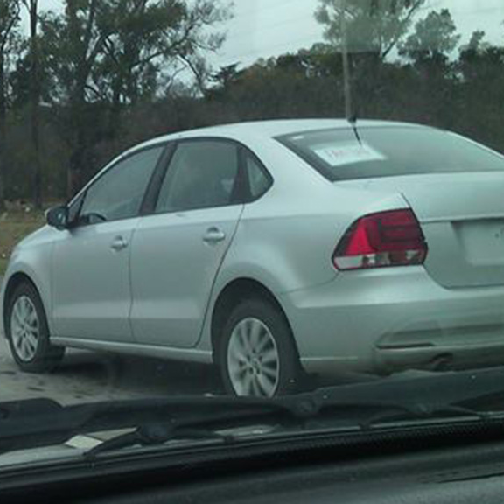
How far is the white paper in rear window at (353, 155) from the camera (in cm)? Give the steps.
Edges: (312, 148), (385, 158)
Physical span: about 40.9 cm
Span in the image = sqrt((385 - 312)^2 + (158 - 148)^2) = 74 px
Focal length: about 1160 px
Depth = focal length * physical span / span in the image = 1160 * 40.9 / 74 = 641.1 cm
